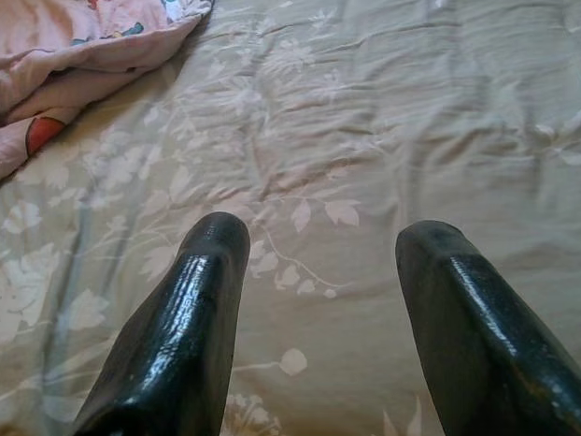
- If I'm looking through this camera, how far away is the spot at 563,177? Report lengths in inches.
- 13.0in
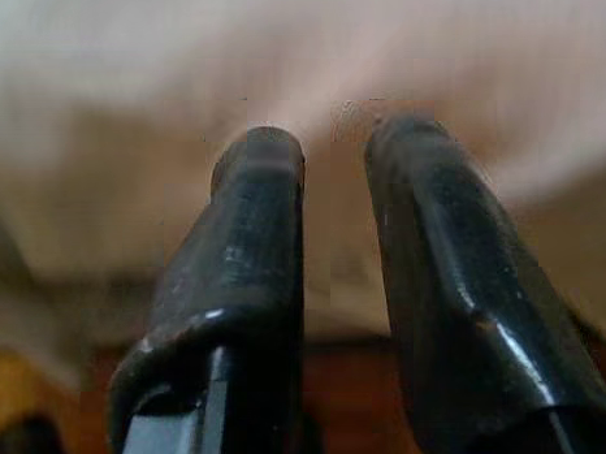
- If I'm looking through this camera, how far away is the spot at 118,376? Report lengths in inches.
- 2.8in
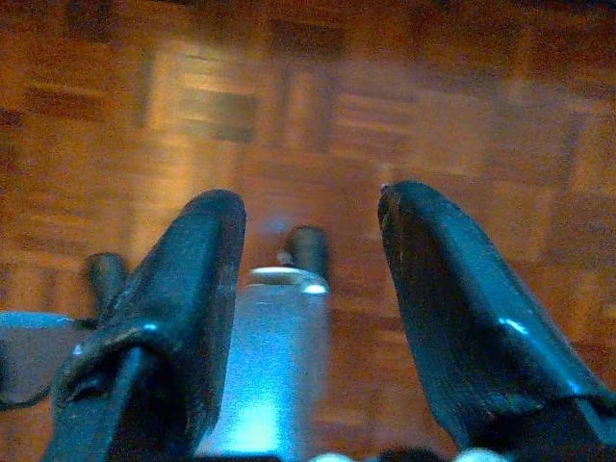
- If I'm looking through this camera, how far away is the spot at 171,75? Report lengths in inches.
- 24.9in
